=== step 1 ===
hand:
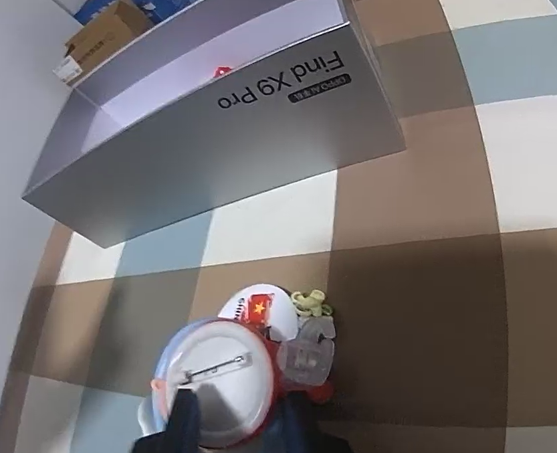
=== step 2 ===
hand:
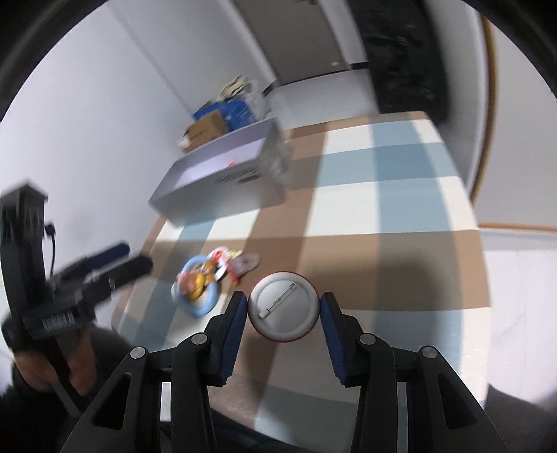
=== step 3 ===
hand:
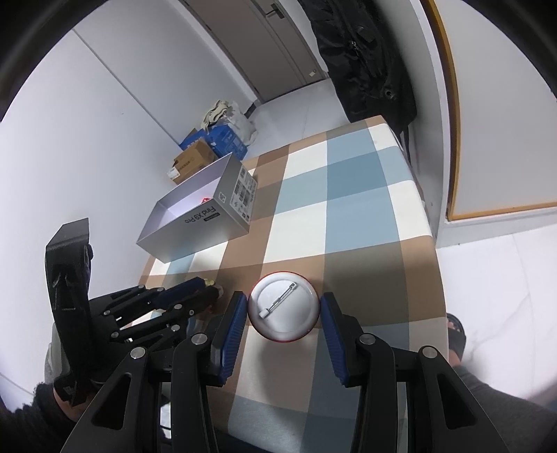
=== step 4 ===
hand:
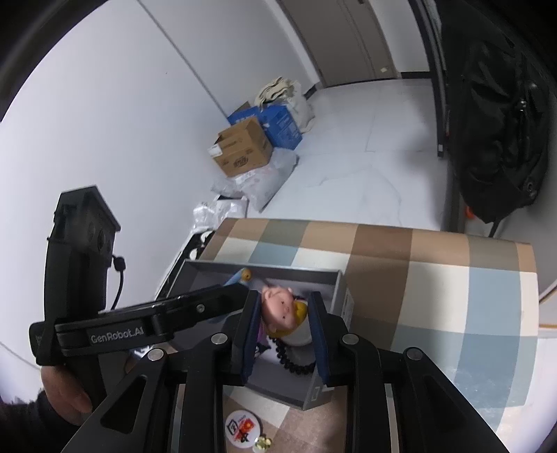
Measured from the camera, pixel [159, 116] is 789mm away.
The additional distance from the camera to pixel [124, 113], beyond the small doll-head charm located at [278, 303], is 530mm.
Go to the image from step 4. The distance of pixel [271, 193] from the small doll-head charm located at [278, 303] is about 972mm.
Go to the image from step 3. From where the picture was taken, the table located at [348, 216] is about 186mm away.
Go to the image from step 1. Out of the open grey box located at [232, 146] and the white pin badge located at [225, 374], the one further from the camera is the open grey box.
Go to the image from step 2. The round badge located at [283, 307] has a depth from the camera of 117mm.
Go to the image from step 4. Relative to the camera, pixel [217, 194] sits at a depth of 1160mm.
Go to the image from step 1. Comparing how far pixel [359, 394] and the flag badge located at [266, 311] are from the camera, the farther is the flag badge located at [266, 311].
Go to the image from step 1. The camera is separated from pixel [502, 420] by 95mm.
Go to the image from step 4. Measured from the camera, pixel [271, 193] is 1039mm away.
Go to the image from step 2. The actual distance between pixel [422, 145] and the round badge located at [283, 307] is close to 228mm.
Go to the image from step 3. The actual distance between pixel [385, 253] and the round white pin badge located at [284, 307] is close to 87mm.
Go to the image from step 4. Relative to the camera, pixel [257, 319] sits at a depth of 97mm.
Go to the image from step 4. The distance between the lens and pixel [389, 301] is 170mm.
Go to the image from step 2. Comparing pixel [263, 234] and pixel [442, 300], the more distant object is pixel [263, 234].
